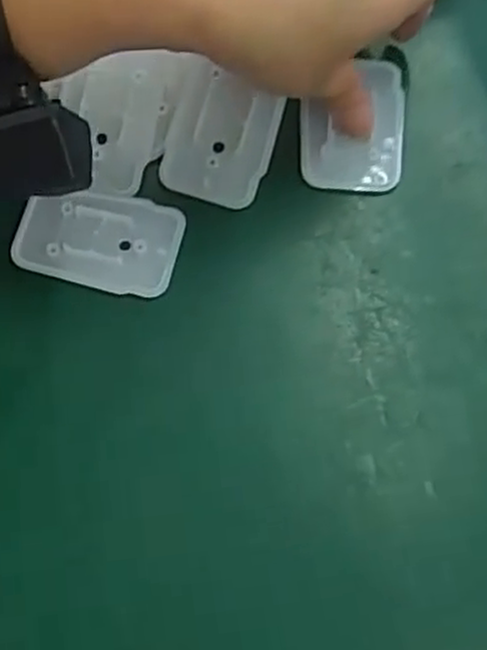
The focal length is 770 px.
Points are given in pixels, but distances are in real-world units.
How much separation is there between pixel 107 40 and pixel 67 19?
16 mm

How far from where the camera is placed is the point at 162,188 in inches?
13.34

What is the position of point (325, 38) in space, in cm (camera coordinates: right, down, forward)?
(2.7, -9.9, 27.8)

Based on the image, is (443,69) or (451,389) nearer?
(451,389)

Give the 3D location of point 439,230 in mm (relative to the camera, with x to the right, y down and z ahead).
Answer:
(81, -39, 335)

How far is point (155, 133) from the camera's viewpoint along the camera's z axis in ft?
1.121

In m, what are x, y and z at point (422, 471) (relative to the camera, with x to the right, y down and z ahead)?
(0.067, 0.056, 0.296)

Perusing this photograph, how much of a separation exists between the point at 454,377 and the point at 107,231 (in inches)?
6.05

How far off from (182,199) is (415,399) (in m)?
0.129

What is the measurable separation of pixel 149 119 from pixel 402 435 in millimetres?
172

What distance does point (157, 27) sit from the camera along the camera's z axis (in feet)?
0.853

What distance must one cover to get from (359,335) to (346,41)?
4.33 inches

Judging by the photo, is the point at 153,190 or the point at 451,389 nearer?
the point at 451,389

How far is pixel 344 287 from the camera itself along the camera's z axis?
0.324 meters

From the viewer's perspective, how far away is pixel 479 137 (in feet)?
1.157

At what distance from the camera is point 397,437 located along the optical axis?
0.300 meters

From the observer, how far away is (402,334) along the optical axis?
12.47 inches

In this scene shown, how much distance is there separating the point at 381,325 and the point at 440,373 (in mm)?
30

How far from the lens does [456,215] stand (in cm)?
33.8

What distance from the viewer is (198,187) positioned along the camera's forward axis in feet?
1.109
